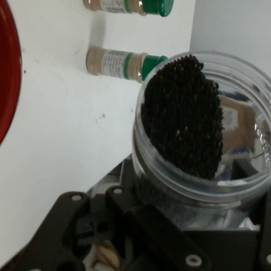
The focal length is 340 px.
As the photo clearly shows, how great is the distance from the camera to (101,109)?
495mm

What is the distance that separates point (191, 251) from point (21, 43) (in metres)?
0.29

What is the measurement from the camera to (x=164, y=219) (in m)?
0.11

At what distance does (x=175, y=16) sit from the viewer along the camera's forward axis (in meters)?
0.69

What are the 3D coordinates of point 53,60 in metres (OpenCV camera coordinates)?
(-0.090, -0.083, 0.376)

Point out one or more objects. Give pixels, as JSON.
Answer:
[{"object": "jar", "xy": [209, 130]}]

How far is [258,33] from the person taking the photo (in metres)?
0.90

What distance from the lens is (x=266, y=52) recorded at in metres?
0.93

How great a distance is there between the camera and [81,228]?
13.5 centimetres

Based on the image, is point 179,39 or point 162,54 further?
point 179,39

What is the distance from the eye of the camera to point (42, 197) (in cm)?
40.8

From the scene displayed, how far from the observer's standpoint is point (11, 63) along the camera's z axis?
247 mm

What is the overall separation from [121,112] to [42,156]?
19.6cm

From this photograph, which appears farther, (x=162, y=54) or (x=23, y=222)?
(x=162, y=54)

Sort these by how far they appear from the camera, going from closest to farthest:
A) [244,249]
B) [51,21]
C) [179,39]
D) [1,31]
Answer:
[244,249]
[1,31]
[51,21]
[179,39]

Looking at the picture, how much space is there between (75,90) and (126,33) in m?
0.14

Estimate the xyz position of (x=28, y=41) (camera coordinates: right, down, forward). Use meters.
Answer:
(-0.105, -0.093, 0.336)

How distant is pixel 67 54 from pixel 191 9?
465mm
